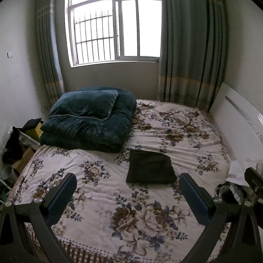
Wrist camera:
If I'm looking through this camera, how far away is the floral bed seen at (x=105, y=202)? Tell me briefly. Its depth is about 0.66 m.
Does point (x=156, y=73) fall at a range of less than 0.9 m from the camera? no
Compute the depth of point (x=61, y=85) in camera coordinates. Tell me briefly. About 1.83 m from the camera.
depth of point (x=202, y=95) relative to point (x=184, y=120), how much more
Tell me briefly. Estimated 0.25 m.
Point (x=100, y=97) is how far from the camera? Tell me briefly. Point (x=100, y=97) sits about 1.16 m away.
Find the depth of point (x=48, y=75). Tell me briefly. Looks like 1.66 m.
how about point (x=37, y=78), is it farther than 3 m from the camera no
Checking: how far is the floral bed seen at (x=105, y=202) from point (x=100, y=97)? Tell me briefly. Roughly 0.93 m.
